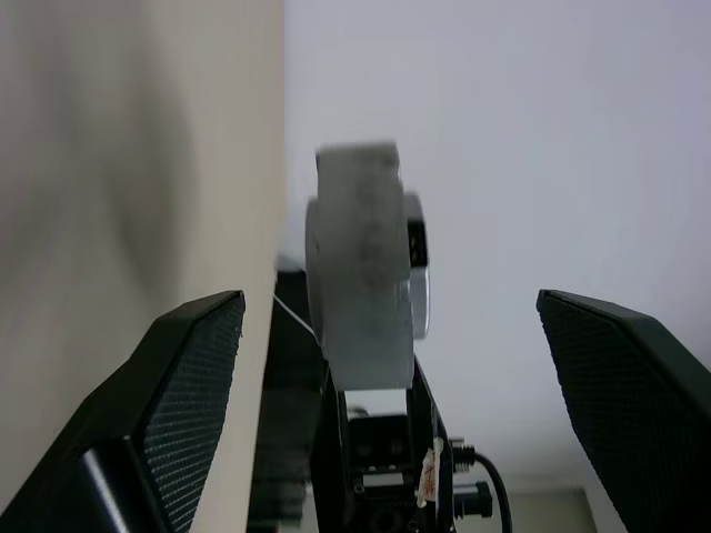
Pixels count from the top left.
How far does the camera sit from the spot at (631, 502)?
Roughly 0.073 meters.
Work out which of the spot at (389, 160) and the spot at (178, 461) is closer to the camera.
The spot at (178, 461).
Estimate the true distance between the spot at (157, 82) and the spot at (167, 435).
Roughly 0.178 meters.
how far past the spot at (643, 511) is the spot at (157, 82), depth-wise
Roughly 0.122 meters.
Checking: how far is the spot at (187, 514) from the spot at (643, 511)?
Roughly 0.075 meters.
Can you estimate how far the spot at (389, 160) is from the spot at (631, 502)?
Roughly 0.090 meters.
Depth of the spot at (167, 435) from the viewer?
Roughly 0.062 meters.
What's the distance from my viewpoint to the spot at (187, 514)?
Roughly 0.070 meters.
